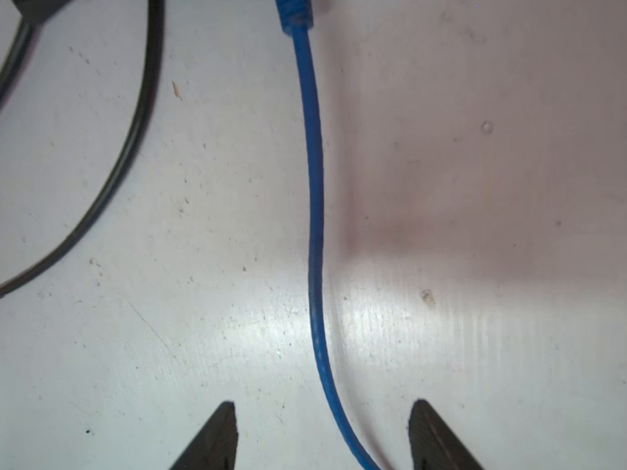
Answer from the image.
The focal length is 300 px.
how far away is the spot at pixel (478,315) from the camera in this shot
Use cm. Looks like 13.3 centimeters.
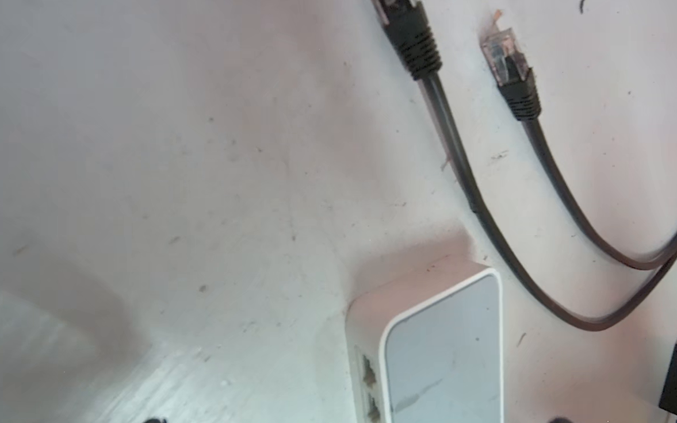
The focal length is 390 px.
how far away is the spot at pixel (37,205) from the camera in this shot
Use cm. Looks like 9.6 centimeters.
